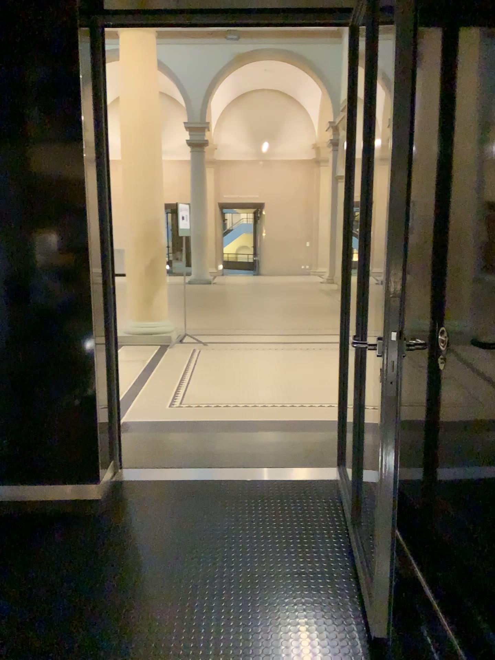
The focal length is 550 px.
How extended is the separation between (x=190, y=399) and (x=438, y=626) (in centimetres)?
288

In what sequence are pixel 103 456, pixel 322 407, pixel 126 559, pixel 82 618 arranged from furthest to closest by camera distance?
pixel 322 407 > pixel 103 456 > pixel 126 559 > pixel 82 618

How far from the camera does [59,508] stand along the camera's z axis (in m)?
2.88

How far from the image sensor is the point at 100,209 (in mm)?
3076

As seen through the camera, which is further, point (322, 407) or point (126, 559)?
point (322, 407)

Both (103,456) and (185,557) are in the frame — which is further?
(103,456)

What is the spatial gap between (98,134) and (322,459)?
233 centimetres

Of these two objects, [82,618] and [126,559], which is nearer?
[82,618]

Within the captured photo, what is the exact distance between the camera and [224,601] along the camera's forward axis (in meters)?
2.21

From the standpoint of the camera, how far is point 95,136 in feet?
9.76

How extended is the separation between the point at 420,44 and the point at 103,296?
2.05m

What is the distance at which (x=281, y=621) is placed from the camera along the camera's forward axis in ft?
6.88

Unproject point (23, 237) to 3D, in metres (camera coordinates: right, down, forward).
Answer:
(-1.12, -0.43, 2.76)

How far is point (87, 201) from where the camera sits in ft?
9.76

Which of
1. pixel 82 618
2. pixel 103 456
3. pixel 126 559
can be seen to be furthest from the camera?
pixel 103 456

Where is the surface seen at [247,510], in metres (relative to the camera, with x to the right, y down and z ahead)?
(0.01, 0.98, 2.86)

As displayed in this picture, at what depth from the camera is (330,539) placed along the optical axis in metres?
2.60

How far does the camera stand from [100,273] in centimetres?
312

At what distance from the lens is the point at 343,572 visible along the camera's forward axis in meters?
2.37

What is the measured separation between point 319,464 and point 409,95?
7.17 ft

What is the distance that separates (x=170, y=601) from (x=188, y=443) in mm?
1562

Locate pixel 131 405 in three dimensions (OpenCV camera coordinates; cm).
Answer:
(-94, 67, 447)

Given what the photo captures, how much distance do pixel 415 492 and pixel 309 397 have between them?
76.3 inches
